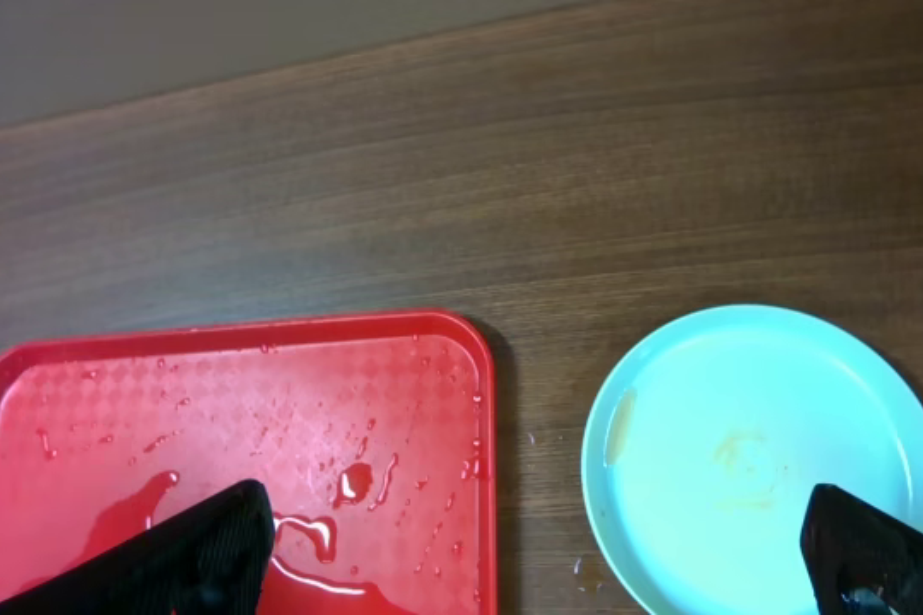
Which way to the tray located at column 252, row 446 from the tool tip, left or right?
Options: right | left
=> left
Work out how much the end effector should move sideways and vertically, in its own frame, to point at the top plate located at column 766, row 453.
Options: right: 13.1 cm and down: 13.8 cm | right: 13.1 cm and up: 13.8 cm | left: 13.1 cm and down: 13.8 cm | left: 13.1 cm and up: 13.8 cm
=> right: 13.1 cm and down: 13.8 cm
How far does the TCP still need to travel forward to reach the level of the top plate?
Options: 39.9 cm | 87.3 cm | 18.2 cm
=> 18.2 cm
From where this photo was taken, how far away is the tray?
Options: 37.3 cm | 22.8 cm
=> 37.3 cm
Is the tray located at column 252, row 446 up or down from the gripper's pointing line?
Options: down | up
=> down
